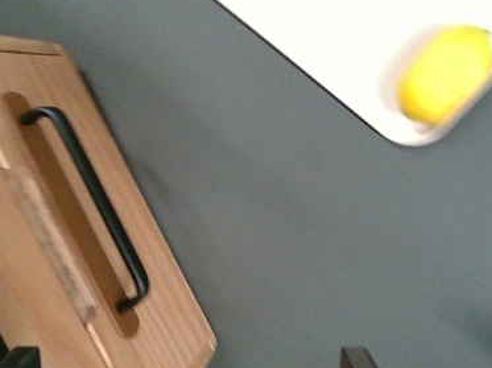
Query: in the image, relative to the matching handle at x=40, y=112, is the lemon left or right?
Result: right
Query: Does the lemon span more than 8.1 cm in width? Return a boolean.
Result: false
